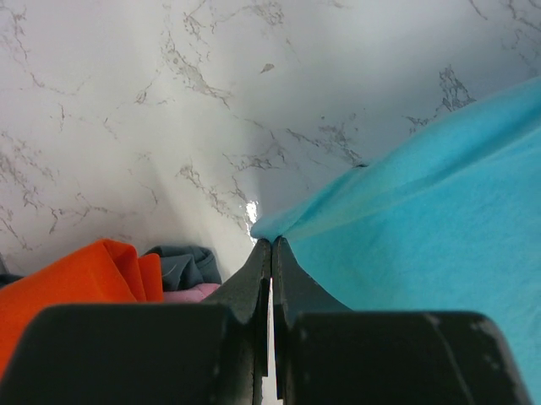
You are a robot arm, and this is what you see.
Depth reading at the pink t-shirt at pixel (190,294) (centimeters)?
25.1 cm
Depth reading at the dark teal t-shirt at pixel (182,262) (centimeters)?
26.6 cm
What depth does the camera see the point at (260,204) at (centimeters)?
29.6 cm
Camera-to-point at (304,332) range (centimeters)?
3.4 cm
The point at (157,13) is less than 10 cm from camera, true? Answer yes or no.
no
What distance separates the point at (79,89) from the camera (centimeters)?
28.3 cm
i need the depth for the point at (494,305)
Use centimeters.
30.0 cm
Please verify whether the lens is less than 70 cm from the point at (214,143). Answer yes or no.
yes
